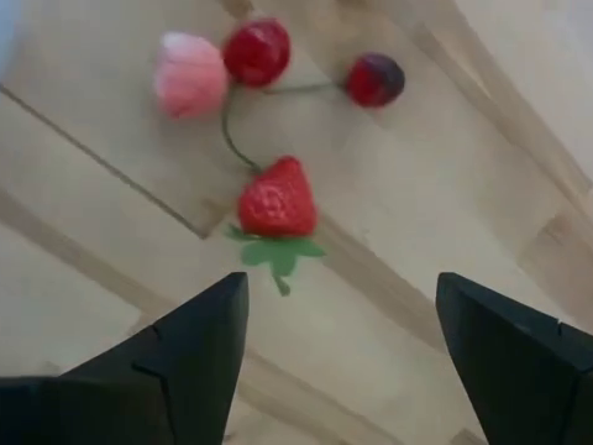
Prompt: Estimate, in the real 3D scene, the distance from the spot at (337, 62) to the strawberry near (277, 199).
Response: Looks like 6.2cm.

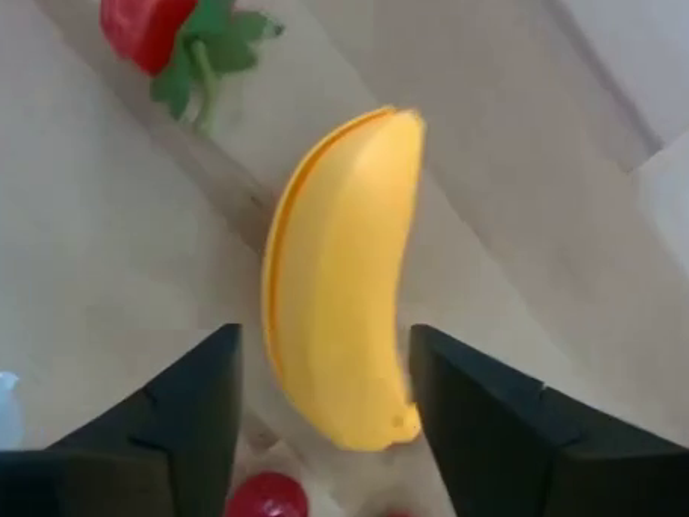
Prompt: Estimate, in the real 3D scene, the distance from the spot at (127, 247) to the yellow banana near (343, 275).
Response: Looks like 6.7cm.

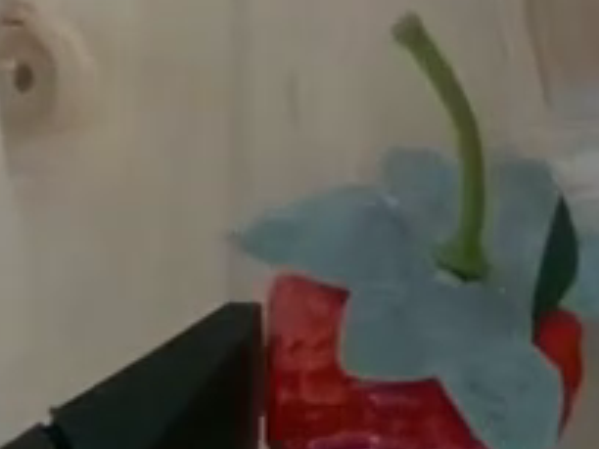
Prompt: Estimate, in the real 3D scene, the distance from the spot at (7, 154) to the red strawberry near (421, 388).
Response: Looks like 5.4cm.

